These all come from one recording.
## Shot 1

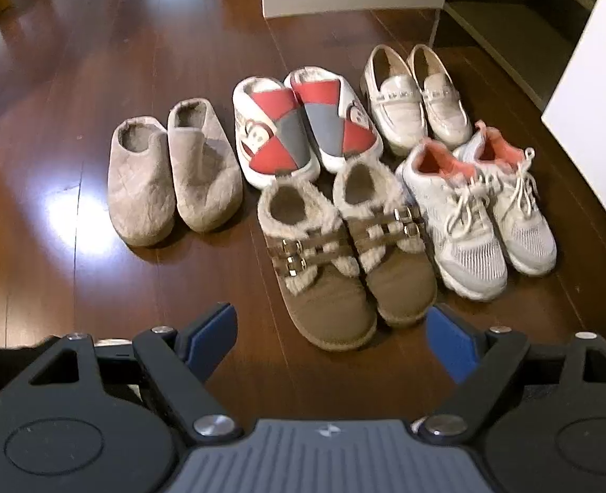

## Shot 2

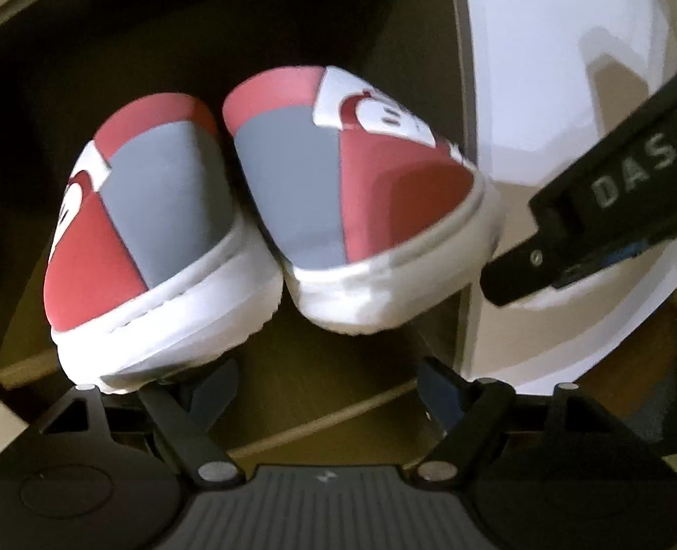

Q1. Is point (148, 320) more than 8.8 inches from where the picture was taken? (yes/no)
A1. No

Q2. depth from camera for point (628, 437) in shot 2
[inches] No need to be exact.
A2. 2

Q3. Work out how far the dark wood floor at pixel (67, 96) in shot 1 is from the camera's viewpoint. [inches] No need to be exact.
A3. 29

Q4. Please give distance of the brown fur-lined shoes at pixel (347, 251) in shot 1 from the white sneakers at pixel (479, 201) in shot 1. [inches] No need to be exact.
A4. 8

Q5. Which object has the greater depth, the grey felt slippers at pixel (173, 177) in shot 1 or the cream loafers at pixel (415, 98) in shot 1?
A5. cream loafers

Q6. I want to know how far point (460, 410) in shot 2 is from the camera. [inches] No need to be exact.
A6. 4

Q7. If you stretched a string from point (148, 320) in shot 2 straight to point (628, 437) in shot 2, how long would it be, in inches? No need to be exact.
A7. 5

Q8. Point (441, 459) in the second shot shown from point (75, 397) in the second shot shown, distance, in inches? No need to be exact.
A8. 4

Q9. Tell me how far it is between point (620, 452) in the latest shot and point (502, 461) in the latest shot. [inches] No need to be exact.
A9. 1

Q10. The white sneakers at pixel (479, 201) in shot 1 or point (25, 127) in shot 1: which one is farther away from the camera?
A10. point (25, 127) in shot 1

